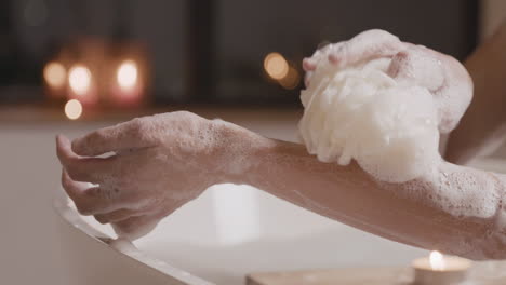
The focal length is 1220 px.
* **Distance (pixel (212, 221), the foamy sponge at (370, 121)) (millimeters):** 402
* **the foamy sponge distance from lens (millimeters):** 941
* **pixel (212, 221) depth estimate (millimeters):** 1306
